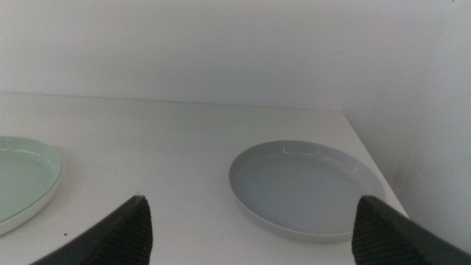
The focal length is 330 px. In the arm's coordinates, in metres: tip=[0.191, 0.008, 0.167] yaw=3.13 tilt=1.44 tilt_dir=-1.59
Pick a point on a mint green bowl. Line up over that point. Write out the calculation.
Mint green bowl: pixel (30, 159)
Where the gripper would land: below the image
Error right in the image ≈ -0.255 m
Error up in the image ≈ 0.269 m
Image right, in the arm's axes = (cos(yaw), sin(yaw)) = (cos(3.13), sin(3.13)) = (-1.000, 0.012)
Image up, in the arm's axes = (-sin(yaw), cos(yaw)) = (-0.012, -1.000)
Move = error right × image right + error up × image up = -0.255 × (-1.000, 0.012) + 0.269 × (-0.012, -1.000) = (0.252, -0.272) m
New position = tip + move = (0.191, 0.008) + (0.252, -0.272) = (0.443, -0.264) m
Distance to move = √(0.252² + (-0.272)²) = 0.371 m
Already lined up (within 0.02 m)? 0.371 ≥ 0.02, so no
